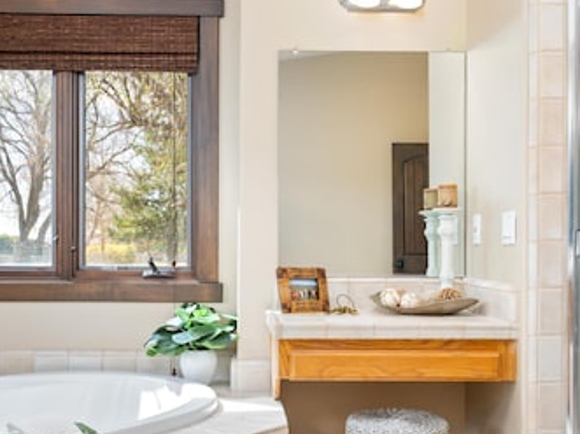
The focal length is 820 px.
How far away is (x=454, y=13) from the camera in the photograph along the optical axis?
330cm

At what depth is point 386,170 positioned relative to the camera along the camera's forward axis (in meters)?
3.24

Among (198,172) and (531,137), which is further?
(198,172)

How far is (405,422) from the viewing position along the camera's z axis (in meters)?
2.72

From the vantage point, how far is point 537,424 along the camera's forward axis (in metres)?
2.60

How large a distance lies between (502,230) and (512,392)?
0.55 metres

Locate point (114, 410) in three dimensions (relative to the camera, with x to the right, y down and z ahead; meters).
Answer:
(-0.66, 0.73, 3.03)

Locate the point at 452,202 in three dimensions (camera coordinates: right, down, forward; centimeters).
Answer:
(60, -5, 308)

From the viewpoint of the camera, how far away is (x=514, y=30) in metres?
2.75

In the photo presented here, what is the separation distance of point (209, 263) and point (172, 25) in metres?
1.01

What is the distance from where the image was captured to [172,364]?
11.0ft

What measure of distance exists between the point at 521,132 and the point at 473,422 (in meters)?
1.21

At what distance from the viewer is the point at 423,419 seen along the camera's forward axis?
2781mm

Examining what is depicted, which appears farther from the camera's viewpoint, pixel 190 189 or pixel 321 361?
pixel 190 189

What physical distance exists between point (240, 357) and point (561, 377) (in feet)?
3.92

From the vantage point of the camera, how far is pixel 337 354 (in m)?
2.67

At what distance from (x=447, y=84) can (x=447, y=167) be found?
325 millimetres

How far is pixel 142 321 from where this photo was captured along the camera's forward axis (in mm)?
3433

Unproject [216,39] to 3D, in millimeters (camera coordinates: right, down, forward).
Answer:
(-312, -749, 3485)

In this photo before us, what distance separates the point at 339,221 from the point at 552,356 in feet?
3.21

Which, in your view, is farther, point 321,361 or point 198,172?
point 198,172
